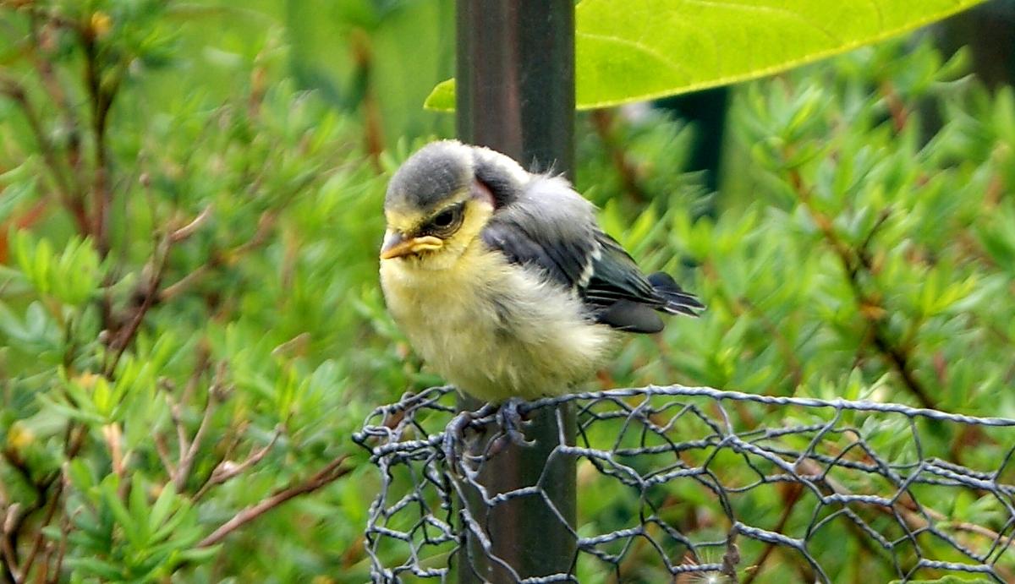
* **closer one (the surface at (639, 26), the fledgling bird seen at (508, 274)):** the surface at (639, 26)
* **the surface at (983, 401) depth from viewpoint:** 42.6 centimetres
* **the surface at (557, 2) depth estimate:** 40.1 centimetres
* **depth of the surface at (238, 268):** 49.8 centimetres
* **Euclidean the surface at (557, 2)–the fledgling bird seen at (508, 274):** 7.8 centimetres
